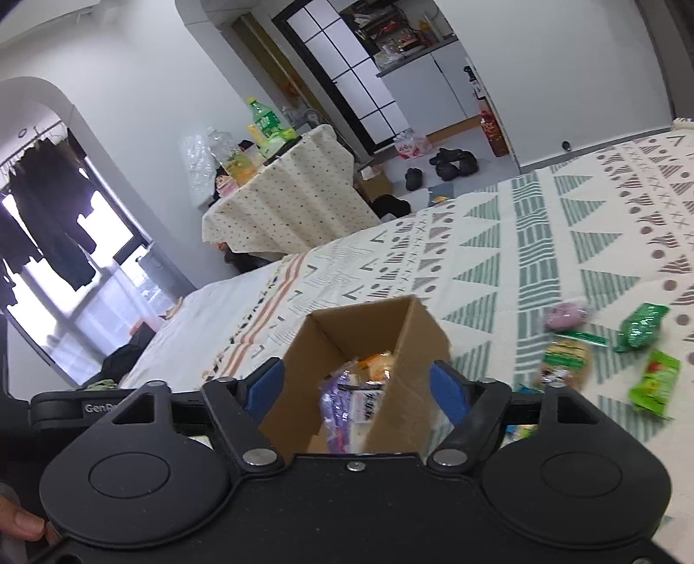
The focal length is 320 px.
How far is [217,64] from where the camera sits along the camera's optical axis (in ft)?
4.638

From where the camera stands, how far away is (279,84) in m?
2.888

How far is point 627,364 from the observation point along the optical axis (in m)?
0.204

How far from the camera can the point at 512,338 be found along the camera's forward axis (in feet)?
1.029

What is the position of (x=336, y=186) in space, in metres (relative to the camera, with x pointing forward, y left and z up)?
(1.003, 0.061, 0.314)

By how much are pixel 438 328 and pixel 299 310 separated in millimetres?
407

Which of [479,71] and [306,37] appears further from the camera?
[306,37]

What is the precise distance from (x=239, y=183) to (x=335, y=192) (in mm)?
312

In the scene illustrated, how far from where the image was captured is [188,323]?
1058mm

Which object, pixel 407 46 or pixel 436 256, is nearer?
pixel 436 256

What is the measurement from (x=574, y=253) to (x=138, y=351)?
266.1 cm

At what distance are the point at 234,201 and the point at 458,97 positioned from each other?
84.31 inches

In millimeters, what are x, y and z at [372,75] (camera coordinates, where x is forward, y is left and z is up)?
(2706, -166, 2061)

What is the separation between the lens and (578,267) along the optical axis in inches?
12.43

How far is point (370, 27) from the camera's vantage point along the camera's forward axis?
2.283 meters

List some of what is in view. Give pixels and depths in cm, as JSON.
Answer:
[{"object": "cardboard box", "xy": [417, 347], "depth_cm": 27.7}]

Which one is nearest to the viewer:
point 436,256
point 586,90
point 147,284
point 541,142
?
point 436,256

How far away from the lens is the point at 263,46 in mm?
2611
